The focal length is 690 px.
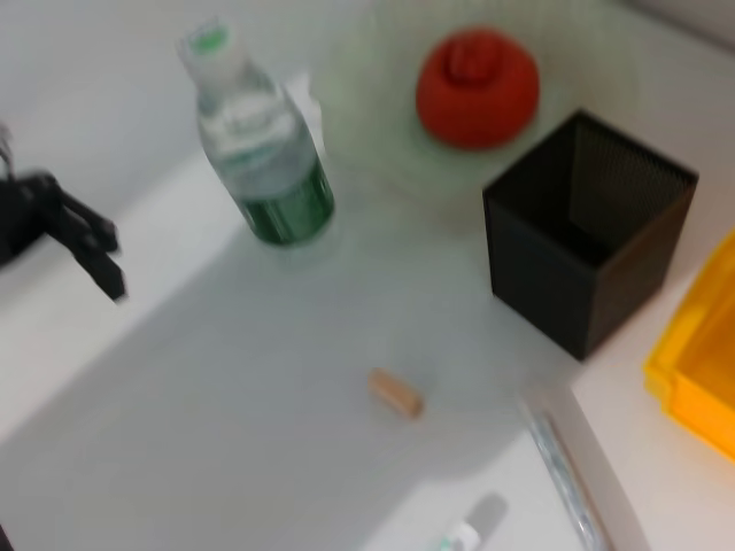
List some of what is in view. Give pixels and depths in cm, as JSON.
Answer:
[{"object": "pen holder", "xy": [586, 230], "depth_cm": 42.6}]

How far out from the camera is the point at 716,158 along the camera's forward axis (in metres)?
0.454

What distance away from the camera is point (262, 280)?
46.8cm

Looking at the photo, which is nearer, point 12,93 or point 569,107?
point 569,107

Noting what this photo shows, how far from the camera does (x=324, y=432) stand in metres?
0.403

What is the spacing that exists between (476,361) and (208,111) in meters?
0.205

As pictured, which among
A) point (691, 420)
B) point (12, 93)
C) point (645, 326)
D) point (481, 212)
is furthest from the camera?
point (12, 93)

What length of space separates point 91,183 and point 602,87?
39.4 centimetres

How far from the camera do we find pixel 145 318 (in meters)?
0.468

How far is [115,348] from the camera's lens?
459 mm

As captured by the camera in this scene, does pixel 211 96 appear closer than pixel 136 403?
Yes

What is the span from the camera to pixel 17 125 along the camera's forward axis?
610 millimetres

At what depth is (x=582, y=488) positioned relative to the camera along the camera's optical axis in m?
0.358

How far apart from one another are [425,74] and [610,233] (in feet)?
0.559

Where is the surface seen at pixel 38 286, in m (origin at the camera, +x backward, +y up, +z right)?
(-0.501, -0.007, -0.240)

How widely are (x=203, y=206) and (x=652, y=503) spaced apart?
0.353m

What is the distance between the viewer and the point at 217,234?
19.53 inches

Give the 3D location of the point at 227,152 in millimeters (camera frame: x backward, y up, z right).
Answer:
(-383, 69, -81)
